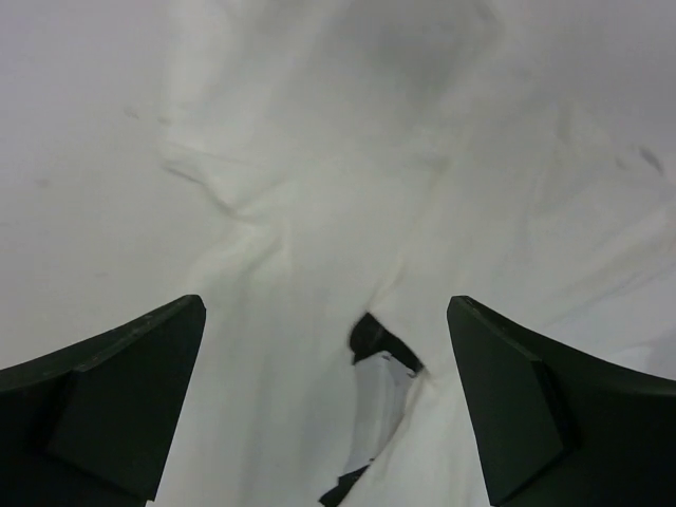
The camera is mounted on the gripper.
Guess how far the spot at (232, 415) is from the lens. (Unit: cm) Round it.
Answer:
32 cm.
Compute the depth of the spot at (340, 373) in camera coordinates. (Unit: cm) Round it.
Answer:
32 cm.
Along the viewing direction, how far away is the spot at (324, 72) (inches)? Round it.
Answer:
12 in.
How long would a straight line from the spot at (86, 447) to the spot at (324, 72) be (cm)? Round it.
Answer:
28 cm.
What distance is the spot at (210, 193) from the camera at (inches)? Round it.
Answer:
12 in.
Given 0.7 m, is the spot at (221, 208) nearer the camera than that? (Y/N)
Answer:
Y.
